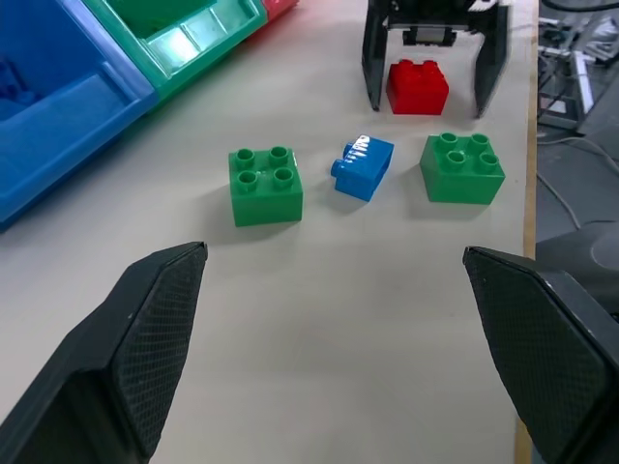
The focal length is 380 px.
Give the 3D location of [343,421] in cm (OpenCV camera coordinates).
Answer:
(1.1, 6.0, 12.1)

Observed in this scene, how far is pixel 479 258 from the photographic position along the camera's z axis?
0.096 meters

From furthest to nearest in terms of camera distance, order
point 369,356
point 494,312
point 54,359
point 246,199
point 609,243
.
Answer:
point 609,243
point 246,199
point 369,356
point 494,312
point 54,359

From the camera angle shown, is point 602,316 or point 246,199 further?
point 246,199

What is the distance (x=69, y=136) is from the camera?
0.167 m

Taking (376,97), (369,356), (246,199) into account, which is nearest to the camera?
(369,356)

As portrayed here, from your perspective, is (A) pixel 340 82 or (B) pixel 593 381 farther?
(A) pixel 340 82

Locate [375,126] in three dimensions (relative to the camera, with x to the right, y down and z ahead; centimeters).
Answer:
(4.0, -6.5, 23.2)

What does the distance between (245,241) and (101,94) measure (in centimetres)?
9.8

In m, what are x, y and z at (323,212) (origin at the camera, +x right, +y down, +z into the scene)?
(0.007, -0.010, 0.187)

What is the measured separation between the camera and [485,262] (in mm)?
93

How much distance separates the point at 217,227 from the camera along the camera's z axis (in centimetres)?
17.9

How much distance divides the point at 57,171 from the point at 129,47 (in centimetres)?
7.5

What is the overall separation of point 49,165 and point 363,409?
15.8 centimetres

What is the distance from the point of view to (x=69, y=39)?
18.5cm

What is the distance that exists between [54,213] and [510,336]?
0.639 ft

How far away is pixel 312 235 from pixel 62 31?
157 mm

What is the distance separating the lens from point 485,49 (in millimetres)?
237

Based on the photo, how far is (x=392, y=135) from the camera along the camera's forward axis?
22.7 centimetres

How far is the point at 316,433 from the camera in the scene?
0.119 meters

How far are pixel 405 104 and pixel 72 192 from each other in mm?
195

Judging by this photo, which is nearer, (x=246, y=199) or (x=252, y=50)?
(x=246, y=199)

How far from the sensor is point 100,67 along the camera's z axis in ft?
0.593
